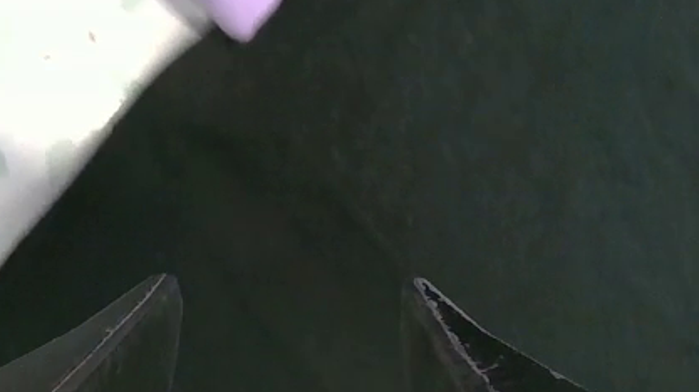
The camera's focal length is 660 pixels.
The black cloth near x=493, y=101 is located 16 cm from the end effector's fingertips.
